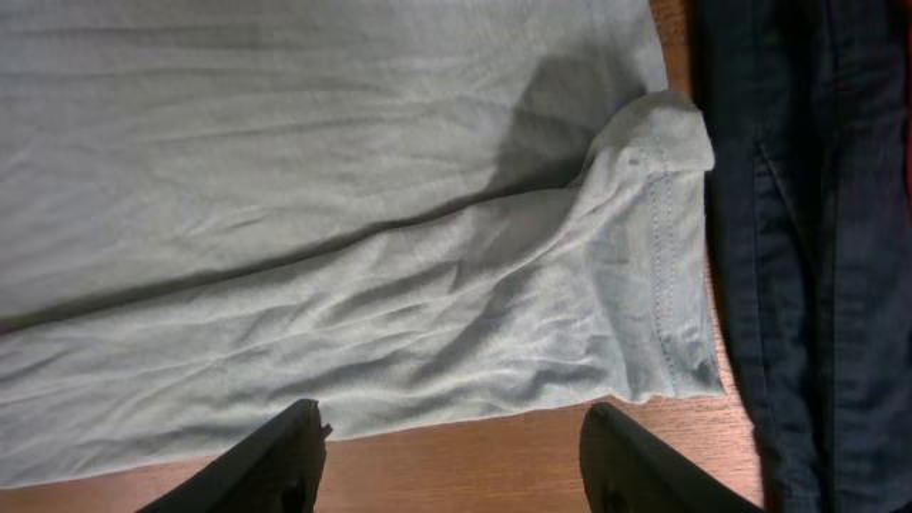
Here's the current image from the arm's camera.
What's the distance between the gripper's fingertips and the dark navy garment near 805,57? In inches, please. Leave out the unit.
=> 6.5
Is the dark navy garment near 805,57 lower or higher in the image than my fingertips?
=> higher
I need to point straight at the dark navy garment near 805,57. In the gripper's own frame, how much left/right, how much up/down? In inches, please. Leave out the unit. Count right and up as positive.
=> (4.6, 2.7)
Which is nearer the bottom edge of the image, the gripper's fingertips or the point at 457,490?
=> the point at 457,490
